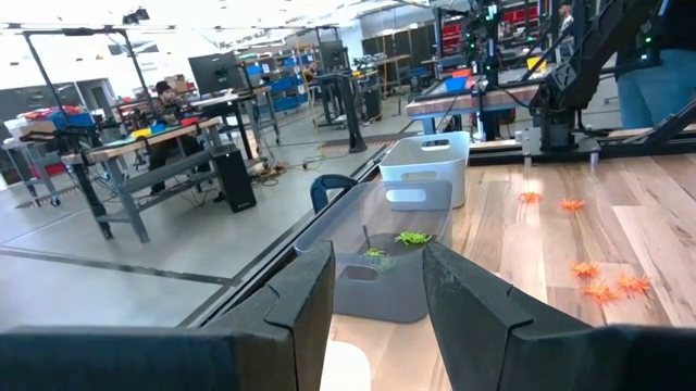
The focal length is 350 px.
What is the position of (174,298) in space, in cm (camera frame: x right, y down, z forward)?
(-108.4, 61.3, 215.6)

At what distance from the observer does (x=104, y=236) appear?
137.77 inches

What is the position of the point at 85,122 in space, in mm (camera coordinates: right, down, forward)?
(-2311, -669, 3037)

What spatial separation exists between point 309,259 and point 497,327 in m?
0.046

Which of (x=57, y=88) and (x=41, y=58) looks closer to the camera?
(x=41, y=58)

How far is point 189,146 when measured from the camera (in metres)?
3.540

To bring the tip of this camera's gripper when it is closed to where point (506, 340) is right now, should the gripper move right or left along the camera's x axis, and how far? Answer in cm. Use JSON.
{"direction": "right", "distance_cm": 1.7}

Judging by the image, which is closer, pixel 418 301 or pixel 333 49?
pixel 418 301

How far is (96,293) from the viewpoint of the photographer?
2.401 meters

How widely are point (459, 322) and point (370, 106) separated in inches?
220.31

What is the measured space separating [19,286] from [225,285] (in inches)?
76.96

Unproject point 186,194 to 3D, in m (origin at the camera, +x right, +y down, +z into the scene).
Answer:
(-1.924, -0.045, 4.118)

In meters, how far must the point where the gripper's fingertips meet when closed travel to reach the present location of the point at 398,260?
0.207

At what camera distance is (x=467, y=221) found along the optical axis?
0.518 metres

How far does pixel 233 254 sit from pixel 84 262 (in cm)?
149.2

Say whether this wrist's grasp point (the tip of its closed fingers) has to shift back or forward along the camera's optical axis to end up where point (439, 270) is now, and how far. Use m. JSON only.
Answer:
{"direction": "back", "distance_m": 0.020}

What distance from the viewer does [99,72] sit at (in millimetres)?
3559

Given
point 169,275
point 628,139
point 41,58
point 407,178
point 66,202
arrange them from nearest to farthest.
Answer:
point 407,178
point 628,139
point 169,275
point 41,58
point 66,202

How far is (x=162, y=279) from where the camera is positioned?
2416mm

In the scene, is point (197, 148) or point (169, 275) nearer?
point (169, 275)

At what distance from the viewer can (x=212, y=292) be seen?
7.001 ft

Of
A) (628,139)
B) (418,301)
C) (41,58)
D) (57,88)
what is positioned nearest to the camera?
(418,301)

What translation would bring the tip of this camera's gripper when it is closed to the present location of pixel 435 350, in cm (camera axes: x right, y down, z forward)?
(6.5, 11.4, 19.9)

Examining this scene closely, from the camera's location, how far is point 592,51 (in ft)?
1.757

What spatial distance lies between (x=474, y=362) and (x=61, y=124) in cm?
404.6

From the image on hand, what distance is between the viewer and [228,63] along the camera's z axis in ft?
11.841

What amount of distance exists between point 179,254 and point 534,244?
2.823 meters
